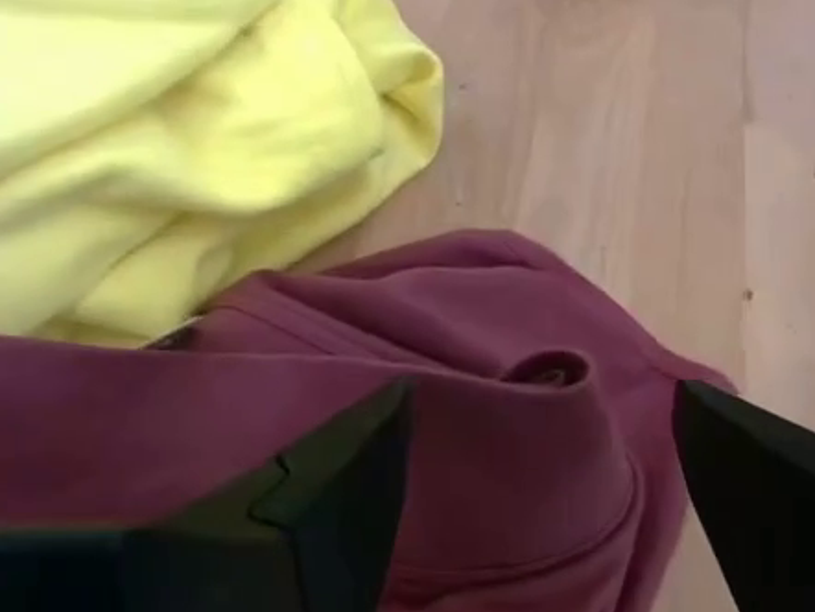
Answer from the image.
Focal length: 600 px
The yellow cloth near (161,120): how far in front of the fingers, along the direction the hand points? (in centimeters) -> 4.4
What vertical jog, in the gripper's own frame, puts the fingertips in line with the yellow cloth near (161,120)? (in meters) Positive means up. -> +0.047
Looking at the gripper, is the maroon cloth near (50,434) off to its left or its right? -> left
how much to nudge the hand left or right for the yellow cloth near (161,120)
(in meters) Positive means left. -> +0.084
